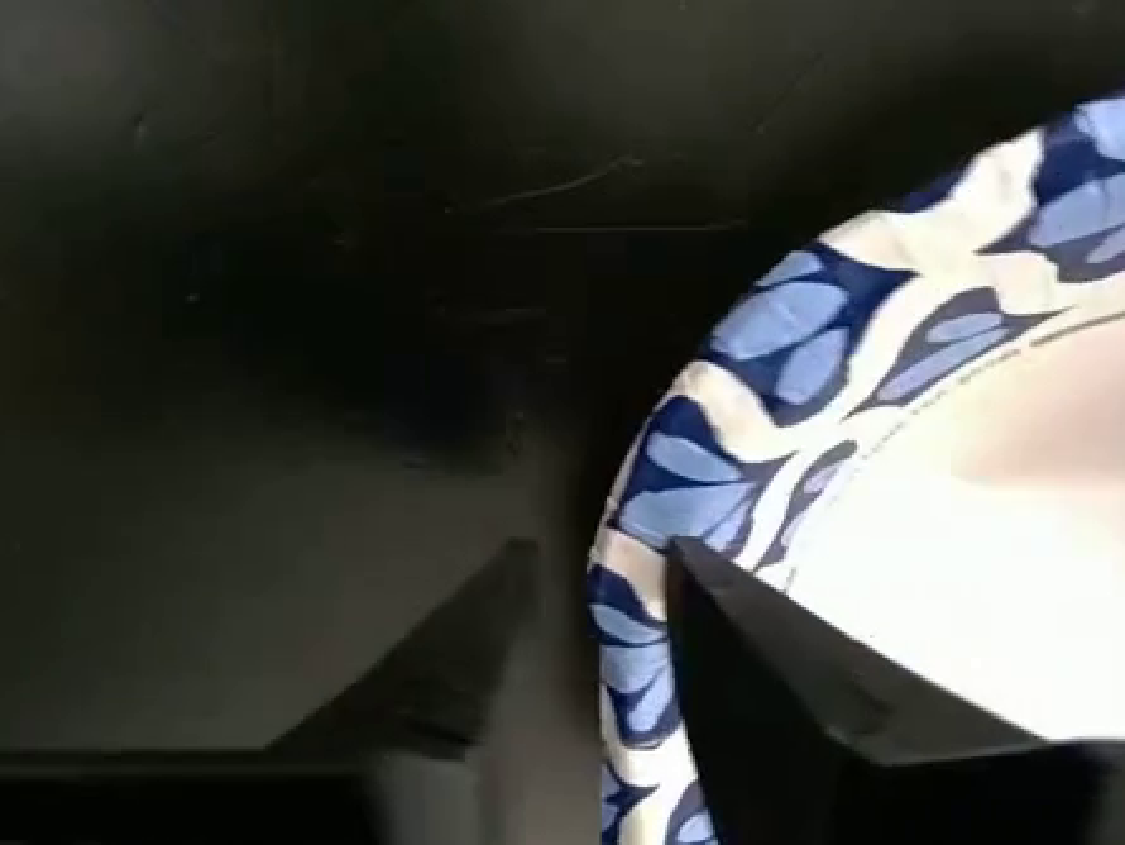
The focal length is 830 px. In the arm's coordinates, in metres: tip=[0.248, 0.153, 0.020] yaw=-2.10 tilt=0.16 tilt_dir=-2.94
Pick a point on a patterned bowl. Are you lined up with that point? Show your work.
Patterned bowl: at (997, 431)
Spot straight below the gripper: (618, 590)
Offset right in the picture ≈ 0.061 m
Offset up in the picture ≈ 0.013 m
Picture right, in the arm's axes = (cos(yaw), sin(yaw)) = (cos(-2.10), sin(-2.10)) = (-0.505, -0.863)
Picture up, in the arm's axes = (-sin(yaw), cos(yaw)) = (0.863, -0.505)
Move = offset right · picture right + offset up · picture up = 0.061 · (-0.505, -0.863) + 0.013 · (0.863, -0.505) = (-0.020, -0.059) m
Goal = tip + move = (0.248, 0.153) + (-0.020, -0.059) = (0.228, 0.094) m
Distance to move = √((-0.020)² + (-0.059)²) = 0.062 m
Lined up (within 0.02 m)? 0.062 ≥ 0.02, so no
